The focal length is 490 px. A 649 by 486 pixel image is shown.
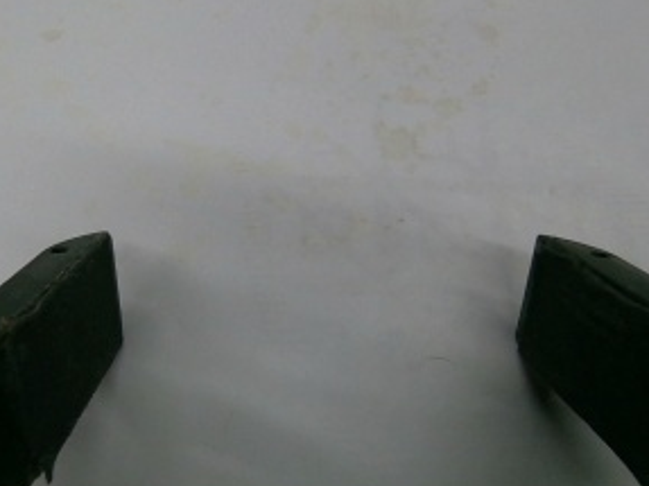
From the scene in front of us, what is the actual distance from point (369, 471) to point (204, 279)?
58 mm

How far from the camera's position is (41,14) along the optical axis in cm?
14.5

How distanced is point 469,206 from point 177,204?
77 mm

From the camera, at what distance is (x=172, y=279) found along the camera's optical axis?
11.9 cm

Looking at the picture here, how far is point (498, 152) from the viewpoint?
0.14 m

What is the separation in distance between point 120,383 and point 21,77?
94mm

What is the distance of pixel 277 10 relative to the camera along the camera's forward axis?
0.504ft

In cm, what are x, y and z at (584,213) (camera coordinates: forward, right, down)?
(13.7, 6.8, -0.8)

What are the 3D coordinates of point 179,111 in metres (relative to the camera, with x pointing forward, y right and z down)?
(0.136, -0.041, -0.037)

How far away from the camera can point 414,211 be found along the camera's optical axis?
132 millimetres

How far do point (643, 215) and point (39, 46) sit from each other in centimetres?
17.8

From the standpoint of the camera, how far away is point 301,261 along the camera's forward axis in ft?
0.41

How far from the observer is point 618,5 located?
167mm

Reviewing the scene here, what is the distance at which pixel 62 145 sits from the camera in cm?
12.8

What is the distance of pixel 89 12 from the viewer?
0.484 feet

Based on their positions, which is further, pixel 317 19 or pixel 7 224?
pixel 317 19

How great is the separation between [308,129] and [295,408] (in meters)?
0.07

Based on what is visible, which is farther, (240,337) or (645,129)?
(645,129)

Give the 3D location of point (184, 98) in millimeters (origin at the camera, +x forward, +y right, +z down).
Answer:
(138, -40, -42)

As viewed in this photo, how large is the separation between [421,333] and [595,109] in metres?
0.09
